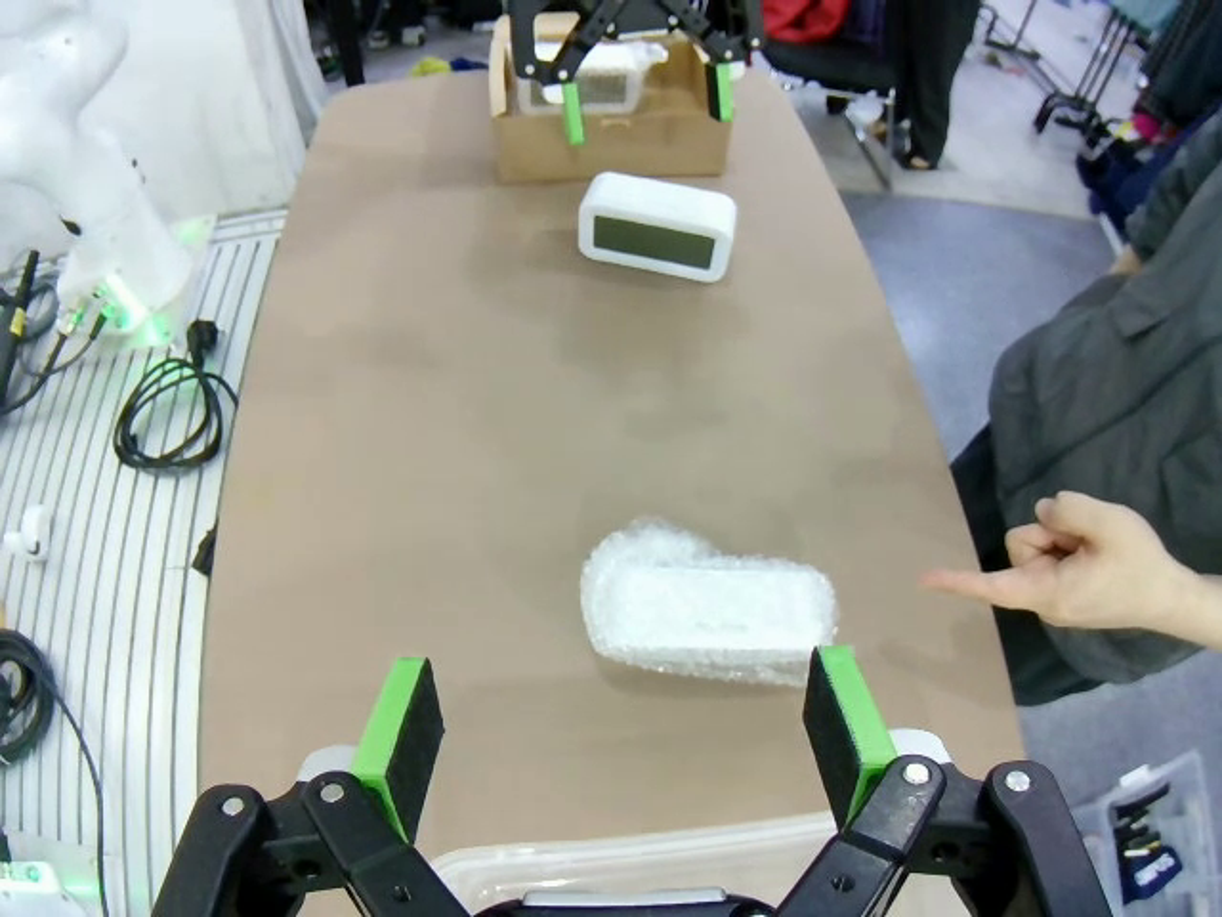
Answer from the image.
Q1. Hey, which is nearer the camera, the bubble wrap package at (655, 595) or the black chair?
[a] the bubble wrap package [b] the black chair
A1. a

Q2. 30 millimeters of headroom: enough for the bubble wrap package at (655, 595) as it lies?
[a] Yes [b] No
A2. b

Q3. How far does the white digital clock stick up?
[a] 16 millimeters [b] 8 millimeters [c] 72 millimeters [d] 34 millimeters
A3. c

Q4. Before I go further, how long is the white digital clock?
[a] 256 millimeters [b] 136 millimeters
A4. b

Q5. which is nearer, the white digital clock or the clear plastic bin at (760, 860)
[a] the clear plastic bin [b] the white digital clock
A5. a

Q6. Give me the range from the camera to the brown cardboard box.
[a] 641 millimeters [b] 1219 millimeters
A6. a

